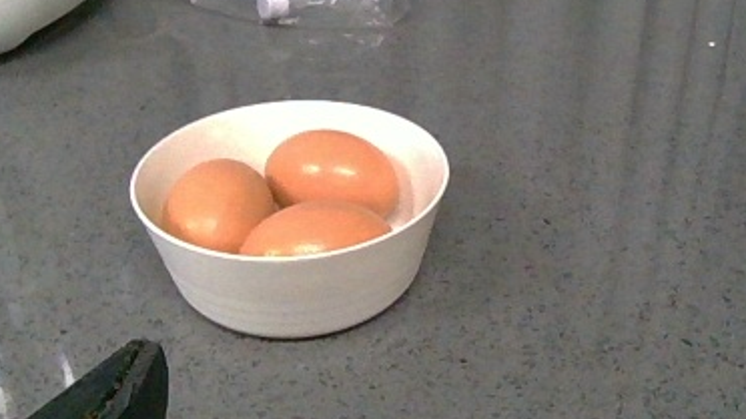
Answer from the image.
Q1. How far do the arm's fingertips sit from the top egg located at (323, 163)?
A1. 9.2 inches

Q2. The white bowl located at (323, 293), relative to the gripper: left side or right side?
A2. left

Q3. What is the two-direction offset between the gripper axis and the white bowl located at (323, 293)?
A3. left: 1.5 inches, then down: 3.8 inches

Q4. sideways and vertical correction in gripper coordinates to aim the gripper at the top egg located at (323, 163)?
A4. left: 1.8 inches, then down: 3.4 inches

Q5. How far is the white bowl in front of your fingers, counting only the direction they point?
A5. 5.6 inches

